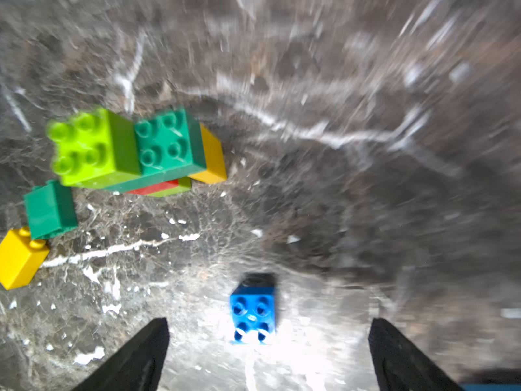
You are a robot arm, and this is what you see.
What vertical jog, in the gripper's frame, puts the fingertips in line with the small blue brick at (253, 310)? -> Shift 43 millimeters down.
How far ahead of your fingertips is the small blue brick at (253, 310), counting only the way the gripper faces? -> 42 millimeters.
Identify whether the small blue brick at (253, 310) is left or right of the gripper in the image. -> I'm going with left.
